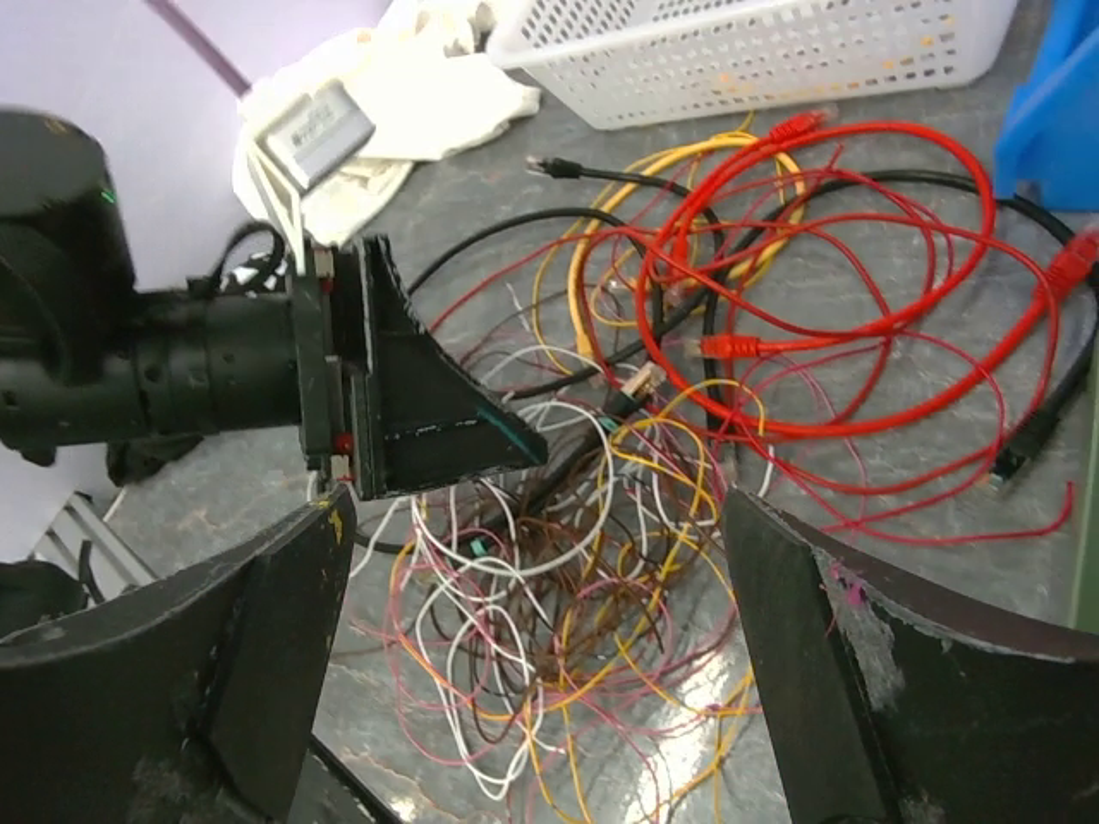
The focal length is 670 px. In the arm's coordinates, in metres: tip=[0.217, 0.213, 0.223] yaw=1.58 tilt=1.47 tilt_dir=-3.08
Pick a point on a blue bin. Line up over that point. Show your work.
Blue bin: at (1048, 146)
Where the gripper would land: (769, 683)
Error right in the image ≈ 0.176 m
Error up in the image ≈ 0.195 m
Image right, in the arm's axes = (cos(yaw), sin(yaw)) = (cos(1.58), sin(1.58)) = (-0.009, 1.000)
Image up, in the arm's axes = (-sin(yaw), cos(yaw)) = (-1.000, -0.009)
Move = error right × image right + error up × image up = 0.176 × (-0.009, 1.000) + 0.195 × (-1.000, -0.009) = (-0.197, 0.174) m
New position = tip + move = (0.217, 0.213) + (-0.197, 0.174) = (0.020, 0.387) m
Length of the move = √((-0.197)² + 0.174²) = 0.263 m
Already lined up (within 0.02 m)? 0.263 ≥ 0.02, so no
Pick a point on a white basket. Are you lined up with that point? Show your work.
White basket: at (624, 60)
Where the gripper would land: (769, 683)
Error right in the image ≈ 0.001 m
Error up in the image ≈ 0.365 m
Image right, in the arm's axes = (cos(yaw), sin(yaw)) = (cos(1.58), sin(1.58)) = (-0.009, 1.000)
Image up, in the arm's axes = (-sin(yaw), cos(yaw)) = (-1.000, -0.009)
Move = error right × image right + error up × image up = 0.001 × (-0.009, 1.000) + 0.365 × (-1.000, -0.009) = (-0.365, -0.002) m
New position = tip + move = (0.217, 0.213) + (-0.365, -0.002) = (-0.148, 0.211) m
Length of the move = √((-0.365)² + (-0.002)²) = 0.365 m
Lined up (within 0.02 m)? 0.365 ≥ 0.02, so no
